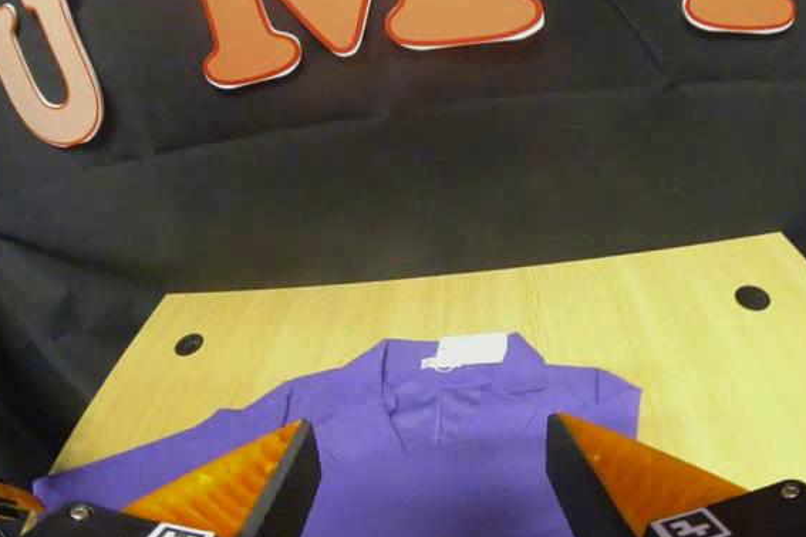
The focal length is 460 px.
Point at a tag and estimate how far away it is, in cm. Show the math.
Position in the image: (478, 348)
Endpoints: (434, 355), (506, 347)
Apparent span = sqrt((506 - 434)^2 + (355 - 347)^2) = 72 px
True span: about 8.9 cm
Distance = focal length * true span / apparent span = 460 * 8.9 / 72 = 56.9 cm
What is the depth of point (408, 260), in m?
0.673
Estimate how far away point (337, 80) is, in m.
0.455
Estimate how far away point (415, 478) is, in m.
0.381
